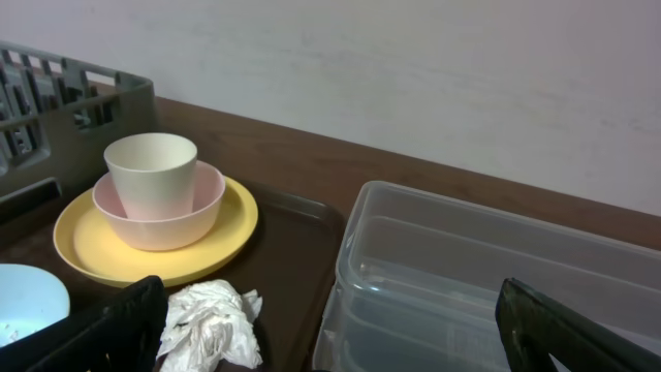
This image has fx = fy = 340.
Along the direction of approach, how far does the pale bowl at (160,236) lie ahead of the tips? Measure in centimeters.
17.6cm

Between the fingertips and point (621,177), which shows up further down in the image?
the fingertips

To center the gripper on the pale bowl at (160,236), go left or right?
left

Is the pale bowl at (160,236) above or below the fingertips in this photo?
above

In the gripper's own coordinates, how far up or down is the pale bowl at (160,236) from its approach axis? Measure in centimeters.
down: 9.2cm

